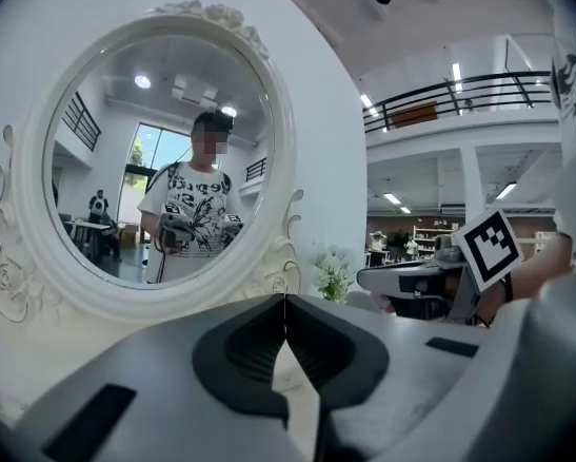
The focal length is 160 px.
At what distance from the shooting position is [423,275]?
5.73 inches

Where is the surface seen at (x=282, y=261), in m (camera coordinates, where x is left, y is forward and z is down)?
(0.012, 0.367, 0.070)

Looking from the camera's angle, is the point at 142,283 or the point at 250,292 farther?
the point at 250,292

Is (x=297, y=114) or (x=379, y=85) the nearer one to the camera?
(x=297, y=114)

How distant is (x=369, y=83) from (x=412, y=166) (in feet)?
9.077

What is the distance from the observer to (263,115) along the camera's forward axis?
331 millimetres

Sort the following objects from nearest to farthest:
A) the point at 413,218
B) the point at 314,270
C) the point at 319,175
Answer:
1. the point at 314,270
2. the point at 319,175
3. the point at 413,218

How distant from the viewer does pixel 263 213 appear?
0.321m

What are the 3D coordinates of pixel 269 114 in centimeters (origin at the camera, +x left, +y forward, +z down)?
(4.6, 33.2, -28.7)

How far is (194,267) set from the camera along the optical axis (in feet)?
0.859

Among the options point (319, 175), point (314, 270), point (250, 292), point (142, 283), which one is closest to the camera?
point (142, 283)

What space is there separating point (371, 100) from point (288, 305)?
5.361m

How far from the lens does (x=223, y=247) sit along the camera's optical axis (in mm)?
296

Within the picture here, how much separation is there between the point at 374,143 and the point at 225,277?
320.3cm

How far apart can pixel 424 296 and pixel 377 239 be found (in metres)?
5.670

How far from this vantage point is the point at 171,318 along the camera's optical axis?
20.9 centimetres

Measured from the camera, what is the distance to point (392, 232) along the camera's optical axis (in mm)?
5169

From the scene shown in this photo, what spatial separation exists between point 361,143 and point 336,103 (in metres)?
0.312

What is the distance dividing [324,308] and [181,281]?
0.852ft

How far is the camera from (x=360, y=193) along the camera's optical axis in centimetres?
76.8

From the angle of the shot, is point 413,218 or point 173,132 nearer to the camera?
point 173,132

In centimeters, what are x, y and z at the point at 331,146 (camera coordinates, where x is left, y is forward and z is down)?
(-16.5, 54.2, -31.9)

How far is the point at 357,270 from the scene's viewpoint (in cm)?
36.1
